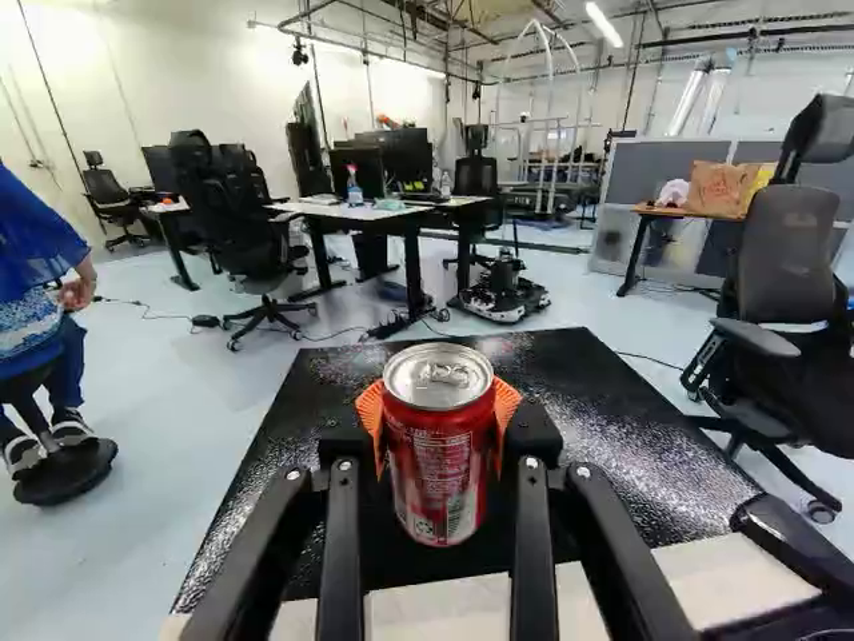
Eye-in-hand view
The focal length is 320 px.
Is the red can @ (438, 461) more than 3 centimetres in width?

yes

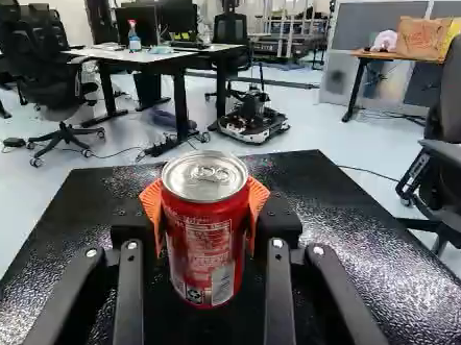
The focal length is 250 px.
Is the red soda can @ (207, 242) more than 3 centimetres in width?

yes

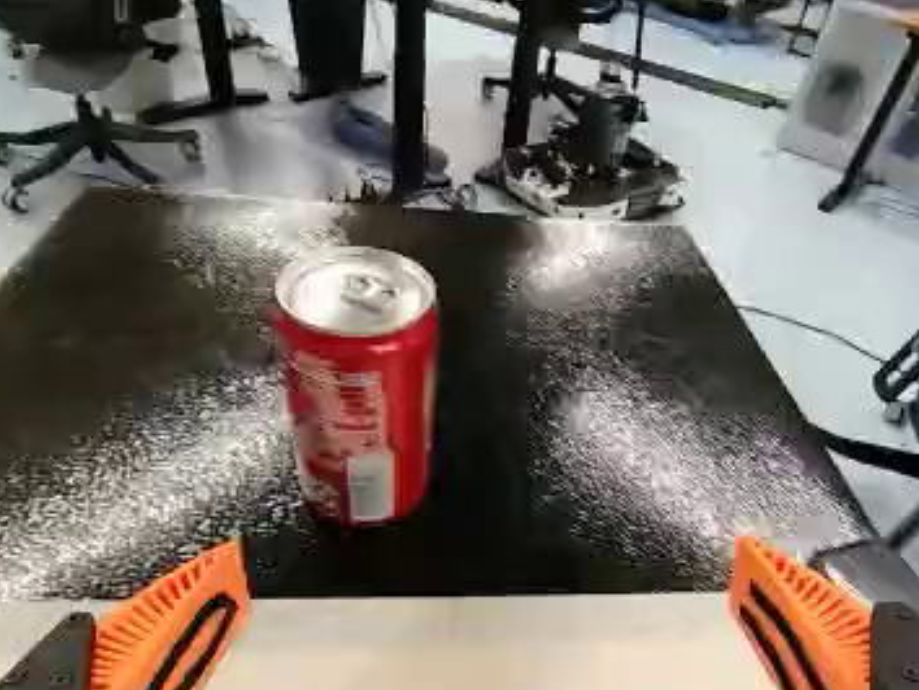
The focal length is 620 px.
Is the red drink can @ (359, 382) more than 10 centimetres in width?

no

